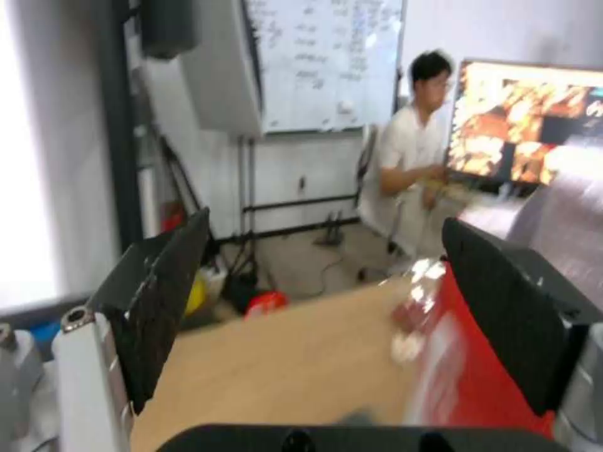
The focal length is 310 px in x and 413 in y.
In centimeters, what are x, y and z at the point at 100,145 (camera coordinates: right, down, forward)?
(-51.0, -15.7, 77.3)

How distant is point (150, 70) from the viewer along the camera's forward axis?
2390 mm

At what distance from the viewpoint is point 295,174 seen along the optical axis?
3.16 metres

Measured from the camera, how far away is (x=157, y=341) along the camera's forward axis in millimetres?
91

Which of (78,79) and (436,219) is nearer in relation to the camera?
(78,79)

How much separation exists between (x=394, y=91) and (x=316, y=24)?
3.468 feet

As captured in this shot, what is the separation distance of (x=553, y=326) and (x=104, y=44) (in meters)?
0.66

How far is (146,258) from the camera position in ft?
0.31

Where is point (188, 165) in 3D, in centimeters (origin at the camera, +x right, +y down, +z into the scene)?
(-99.0, -41.4, 269.6)

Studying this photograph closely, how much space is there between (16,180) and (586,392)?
62.1cm

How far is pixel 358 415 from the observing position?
0.47 m

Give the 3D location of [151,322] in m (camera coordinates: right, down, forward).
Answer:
(-0.043, 0.020, 0.088)

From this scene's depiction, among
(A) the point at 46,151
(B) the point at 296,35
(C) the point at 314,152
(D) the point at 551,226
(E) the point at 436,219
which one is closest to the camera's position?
(D) the point at 551,226

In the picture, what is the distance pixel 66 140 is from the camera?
0.56 metres

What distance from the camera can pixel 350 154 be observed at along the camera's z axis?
3.38 meters

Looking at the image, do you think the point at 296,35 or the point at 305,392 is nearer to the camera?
the point at 305,392

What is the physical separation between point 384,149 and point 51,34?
5.929 ft

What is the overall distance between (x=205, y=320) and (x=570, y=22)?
4844 mm

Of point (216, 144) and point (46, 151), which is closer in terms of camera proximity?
point (46, 151)

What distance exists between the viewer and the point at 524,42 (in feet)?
11.56

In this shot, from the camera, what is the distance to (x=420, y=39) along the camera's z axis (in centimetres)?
322.1

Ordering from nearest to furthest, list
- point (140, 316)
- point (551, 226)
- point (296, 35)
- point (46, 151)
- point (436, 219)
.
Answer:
point (140, 316), point (551, 226), point (46, 151), point (436, 219), point (296, 35)

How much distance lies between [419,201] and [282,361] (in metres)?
1.48
